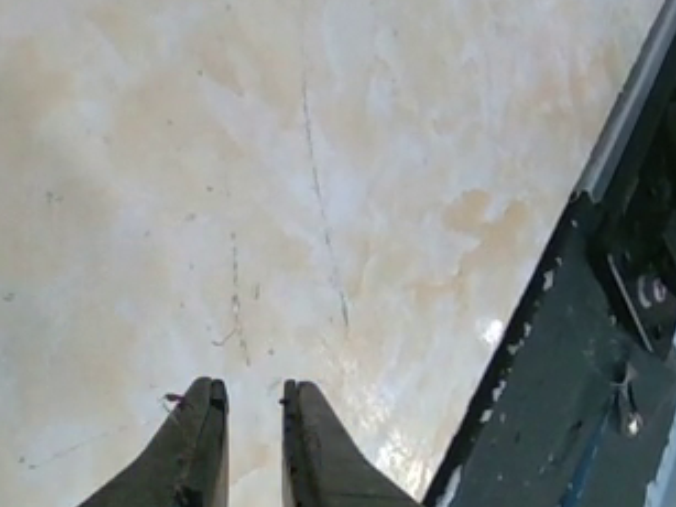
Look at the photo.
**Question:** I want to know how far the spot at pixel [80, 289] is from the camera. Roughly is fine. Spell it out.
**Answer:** one hundred ninety-four millimetres

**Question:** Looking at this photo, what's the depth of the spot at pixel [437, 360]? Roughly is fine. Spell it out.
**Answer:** two hundred ninety-six millimetres

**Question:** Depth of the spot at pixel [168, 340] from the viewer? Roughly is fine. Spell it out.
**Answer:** two hundred twelve millimetres

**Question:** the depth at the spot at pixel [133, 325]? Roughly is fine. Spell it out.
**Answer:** two hundred four millimetres

